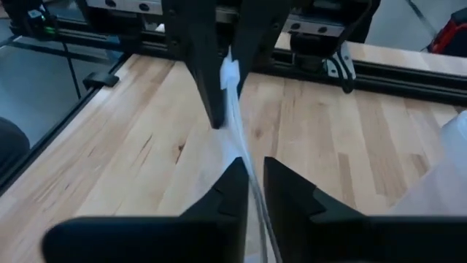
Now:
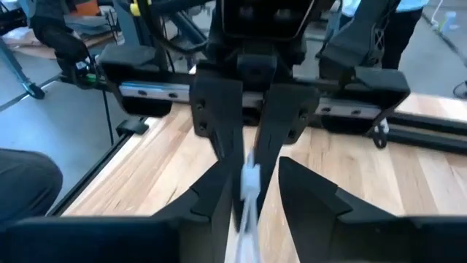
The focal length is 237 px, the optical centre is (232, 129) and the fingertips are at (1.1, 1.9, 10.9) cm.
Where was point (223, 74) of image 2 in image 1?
out of view
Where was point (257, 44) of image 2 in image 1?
out of view
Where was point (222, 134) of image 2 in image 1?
[197, 43]
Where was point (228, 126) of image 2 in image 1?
[201, 33]
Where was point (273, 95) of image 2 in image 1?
[246, 2]
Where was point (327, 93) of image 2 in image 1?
[296, 9]
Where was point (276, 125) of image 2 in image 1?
[250, 31]
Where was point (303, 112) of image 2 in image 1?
[274, 21]
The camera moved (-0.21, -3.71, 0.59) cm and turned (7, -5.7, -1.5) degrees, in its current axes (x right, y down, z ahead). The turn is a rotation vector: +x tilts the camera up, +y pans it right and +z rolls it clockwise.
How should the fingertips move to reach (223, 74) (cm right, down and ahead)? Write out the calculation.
In image 1: out of view, so can't triangulate
Depth ~ 14.4 cm
Right of the camera = (x - centre x) * depth / focal length = (223 - 232) * 14.4 / 237 = -0.5 cm
Down from the camera = (y - centre y) * depth / focal length = (74 - 129) * 14.4 / 237 = -3.3 cm
From the fingertips = (right, down, depth) - fingertips = (-0.5, -3.3, 14.4) - (1.1, 1.9, 10.9) = (-1.6, -5.2, 3.5) cm
Between the fingers? no
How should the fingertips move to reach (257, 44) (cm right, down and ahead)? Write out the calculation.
In image 1: out of view, so can't triangulate
Depth ~ 14.6 cm
Right of the camera = (x - centre x) * depth / focal length = (257 - 232) * 14.6 / 237 = 1.5 cm
Down from the camera = (y - centre y) * depth / focal length = (44 - 129) * 14.6 / 237 = -5.2 cm
From the fingertips = (right, down, depth) - fingertips = (1.5, -5.2, 14.6) - (1.1, 1.9, 10.9) = (0.4, -7.1, 3.7) cm
Between the fingers? no
